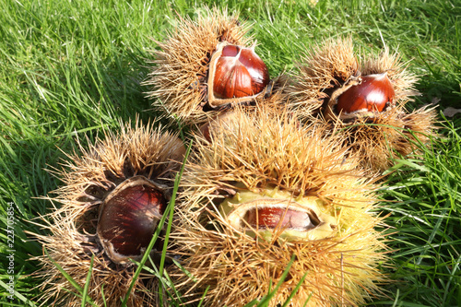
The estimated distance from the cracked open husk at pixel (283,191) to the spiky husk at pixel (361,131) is 67 mm.
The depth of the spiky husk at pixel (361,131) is 227 mm.
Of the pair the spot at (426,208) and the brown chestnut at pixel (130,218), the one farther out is the spot at (426,208).
